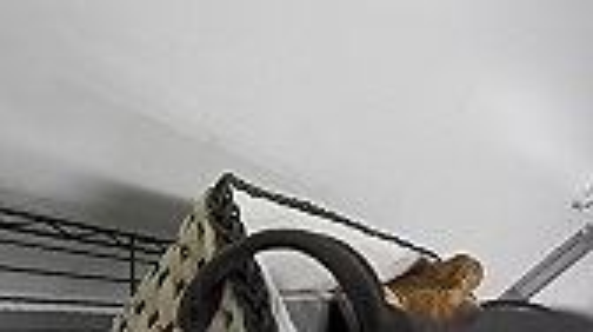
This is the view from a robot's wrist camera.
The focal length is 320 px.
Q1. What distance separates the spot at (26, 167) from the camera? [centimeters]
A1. Maybe 29.8 cm.

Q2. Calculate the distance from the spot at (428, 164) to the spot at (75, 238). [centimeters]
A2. ~52.4 cm

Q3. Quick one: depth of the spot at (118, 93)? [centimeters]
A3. That's 29.3 cm.

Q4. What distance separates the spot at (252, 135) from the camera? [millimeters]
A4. Maybe 376 mm.

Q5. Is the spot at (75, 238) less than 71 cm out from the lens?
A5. Yes.

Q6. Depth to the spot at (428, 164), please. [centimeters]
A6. Its depth is about 54.7 cm.

